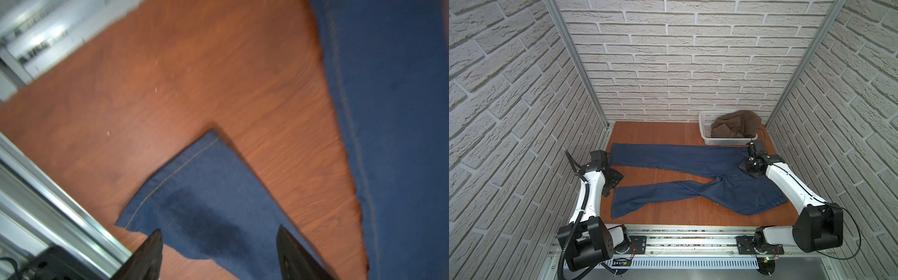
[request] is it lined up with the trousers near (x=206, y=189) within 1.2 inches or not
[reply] no
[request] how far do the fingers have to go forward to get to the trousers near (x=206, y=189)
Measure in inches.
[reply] approx. 3.9 inches
